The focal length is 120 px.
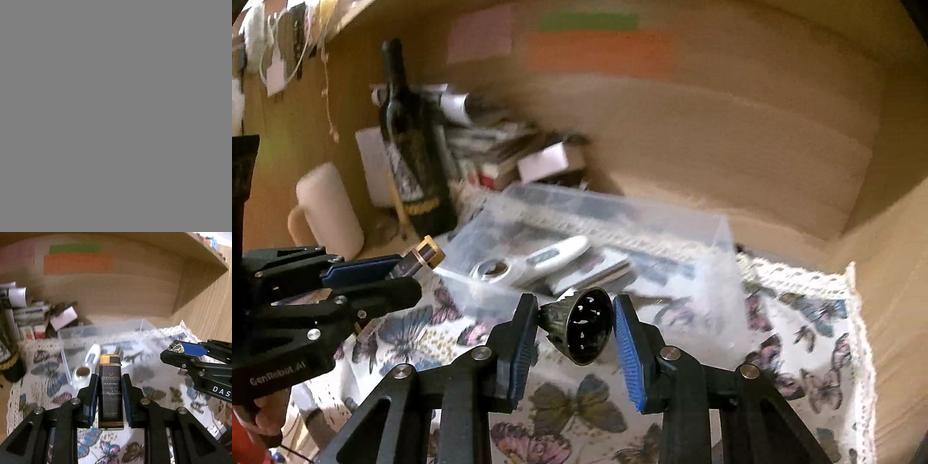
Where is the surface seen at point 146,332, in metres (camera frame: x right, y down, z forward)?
(0.094, -0.047, 0.372)

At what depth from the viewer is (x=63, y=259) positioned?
0.840 ft

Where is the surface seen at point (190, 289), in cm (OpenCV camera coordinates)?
(30.4, -23.5, 39.1)

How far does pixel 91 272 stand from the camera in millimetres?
312

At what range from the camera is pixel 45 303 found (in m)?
0.296

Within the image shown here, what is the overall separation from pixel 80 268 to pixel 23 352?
0.279 m

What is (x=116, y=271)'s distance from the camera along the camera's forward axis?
33.6 centimetres

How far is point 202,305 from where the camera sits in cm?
36.1

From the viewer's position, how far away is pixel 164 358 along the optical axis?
0.514 feet

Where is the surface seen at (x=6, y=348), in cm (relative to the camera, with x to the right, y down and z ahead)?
(-21.3, 0.1, 17.1)

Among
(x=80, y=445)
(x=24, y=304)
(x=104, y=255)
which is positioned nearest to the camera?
(x=80, y=445)

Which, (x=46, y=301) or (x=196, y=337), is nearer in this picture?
(x=46, y=301)

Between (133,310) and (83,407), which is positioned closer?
(83,407)

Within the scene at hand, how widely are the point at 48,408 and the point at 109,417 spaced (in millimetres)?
157

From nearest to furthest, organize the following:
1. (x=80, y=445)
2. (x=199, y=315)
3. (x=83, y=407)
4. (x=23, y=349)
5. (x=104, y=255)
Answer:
1. (x=83, y=407)
2. (x=80, y=445)
3. (x=23, y=349)
4. (x=104, y=255)
5. (x=199, y=315)

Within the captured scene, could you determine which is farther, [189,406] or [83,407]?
[189,406]

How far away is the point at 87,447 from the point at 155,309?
1.670ft

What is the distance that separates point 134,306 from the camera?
17.28 inches

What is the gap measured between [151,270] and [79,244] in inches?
10.28

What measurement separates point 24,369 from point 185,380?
1.349 ft

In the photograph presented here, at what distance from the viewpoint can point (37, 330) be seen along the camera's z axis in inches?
9.87

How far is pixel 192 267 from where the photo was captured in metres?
0.345

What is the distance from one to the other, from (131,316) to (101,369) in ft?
1.235
